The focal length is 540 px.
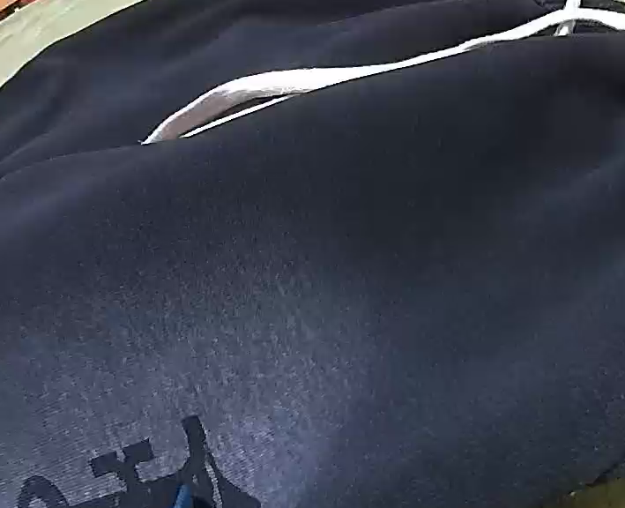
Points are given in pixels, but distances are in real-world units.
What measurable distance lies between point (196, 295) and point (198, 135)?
5.4cm

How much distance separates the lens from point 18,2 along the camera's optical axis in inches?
33.50

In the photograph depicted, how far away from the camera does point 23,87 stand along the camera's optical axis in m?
0.365

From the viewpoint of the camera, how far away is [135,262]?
0.495ft

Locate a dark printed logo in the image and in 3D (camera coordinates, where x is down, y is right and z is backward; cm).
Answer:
(134,490), at (5.7, -4.4, -11.9)

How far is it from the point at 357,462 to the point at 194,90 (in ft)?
0.674

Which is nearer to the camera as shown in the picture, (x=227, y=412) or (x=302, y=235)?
(x=227, y=412)

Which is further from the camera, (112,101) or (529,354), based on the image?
(112,101)

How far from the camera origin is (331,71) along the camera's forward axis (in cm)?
21.0

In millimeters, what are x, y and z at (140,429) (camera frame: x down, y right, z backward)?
(44, -44, -130)

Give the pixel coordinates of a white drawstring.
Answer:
(363, 72)

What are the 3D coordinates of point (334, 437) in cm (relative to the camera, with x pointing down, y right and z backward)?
(3.9, 0.5, -11.1)

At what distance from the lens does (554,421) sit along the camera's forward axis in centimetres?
9.1

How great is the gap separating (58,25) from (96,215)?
24.65 inches

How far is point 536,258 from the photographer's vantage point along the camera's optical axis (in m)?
0.129

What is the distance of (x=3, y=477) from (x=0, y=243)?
0.075 m

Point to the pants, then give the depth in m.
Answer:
[363, 287], 0.138 m

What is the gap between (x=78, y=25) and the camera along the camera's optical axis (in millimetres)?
581

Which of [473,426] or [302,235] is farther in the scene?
[302,235]

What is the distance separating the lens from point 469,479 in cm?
8.9
